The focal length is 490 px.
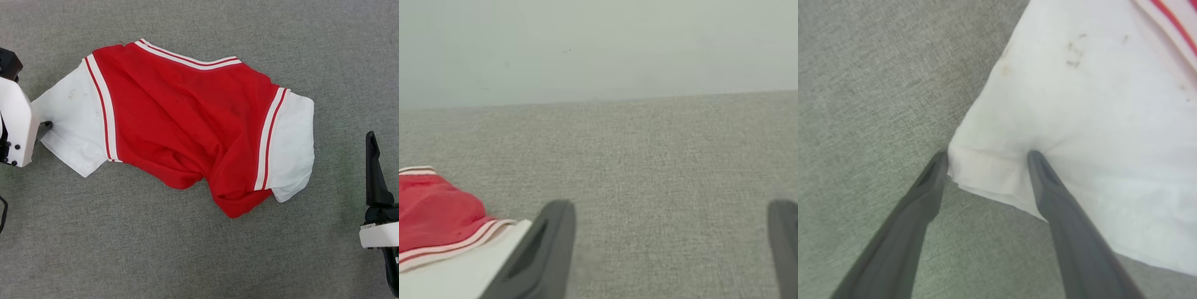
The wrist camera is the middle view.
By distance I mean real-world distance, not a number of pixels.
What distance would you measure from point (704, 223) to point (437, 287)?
0.128 metres

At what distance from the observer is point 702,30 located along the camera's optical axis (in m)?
0.559

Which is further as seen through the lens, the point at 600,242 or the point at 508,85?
the point at 508,85

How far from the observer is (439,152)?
33.6 cm

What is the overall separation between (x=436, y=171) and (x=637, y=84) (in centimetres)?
33.1

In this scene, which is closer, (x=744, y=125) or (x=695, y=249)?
(x=695, y=249)

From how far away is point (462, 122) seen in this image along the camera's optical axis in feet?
1.272

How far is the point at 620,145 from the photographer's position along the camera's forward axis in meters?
0.325

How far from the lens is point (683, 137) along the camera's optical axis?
0.328 m

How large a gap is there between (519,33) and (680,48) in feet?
0.600

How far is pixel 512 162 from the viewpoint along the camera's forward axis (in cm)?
31.6

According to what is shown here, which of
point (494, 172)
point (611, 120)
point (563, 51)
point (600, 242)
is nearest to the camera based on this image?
point (600, 242)

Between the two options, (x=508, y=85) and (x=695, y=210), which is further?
(x=508, y=85)

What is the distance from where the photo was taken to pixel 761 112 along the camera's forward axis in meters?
0.359

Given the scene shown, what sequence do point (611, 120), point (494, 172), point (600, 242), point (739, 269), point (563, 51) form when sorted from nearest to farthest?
point (739, 269) → point (600, 242) → point (494, 172) → point (611, 120) → point (563, 51)

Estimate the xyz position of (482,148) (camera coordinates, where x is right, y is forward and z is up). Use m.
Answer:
(-0.076, 0.336, 0.000)

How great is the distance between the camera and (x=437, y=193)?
257mm

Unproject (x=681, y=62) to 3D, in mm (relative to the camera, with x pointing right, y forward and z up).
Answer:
(98, 578, 103)

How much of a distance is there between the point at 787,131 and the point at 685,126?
71mm

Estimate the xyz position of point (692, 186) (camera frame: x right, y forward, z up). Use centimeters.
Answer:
(5.3, 27.3, -2.1)

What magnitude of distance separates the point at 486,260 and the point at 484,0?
1.388ft

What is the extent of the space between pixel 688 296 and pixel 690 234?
4.0 centimetres

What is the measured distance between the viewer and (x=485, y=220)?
0.248 meters
